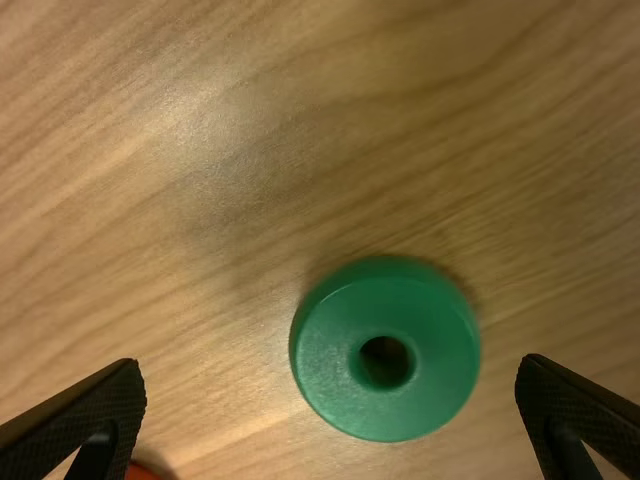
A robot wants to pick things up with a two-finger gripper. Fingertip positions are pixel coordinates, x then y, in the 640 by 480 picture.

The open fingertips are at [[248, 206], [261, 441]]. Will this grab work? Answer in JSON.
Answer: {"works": false, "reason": "misses"}

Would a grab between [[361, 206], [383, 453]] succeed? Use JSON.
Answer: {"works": true}

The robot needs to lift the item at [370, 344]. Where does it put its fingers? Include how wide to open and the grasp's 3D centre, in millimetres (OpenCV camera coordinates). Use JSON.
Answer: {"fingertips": [[264, 347], [506, 329]], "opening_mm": 78, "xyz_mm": [19, 32, 126]}

